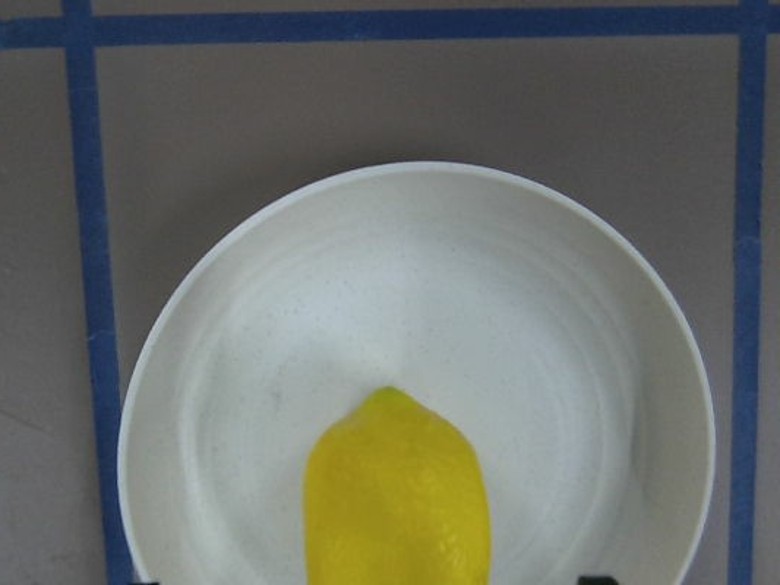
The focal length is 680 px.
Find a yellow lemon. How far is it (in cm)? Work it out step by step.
Location: (397, 522)
Edge pixels: (306, 537), (489, 537)
Size in pixels = 489 - 306 = 183 px
Actual size ≈ 5.8 cm
Distance = focal length · actual size / size in pixels = 680 · 5.8 / 183 = 21.6 cm
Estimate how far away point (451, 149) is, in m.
0.235
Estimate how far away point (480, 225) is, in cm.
22.9
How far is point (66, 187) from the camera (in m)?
0.233
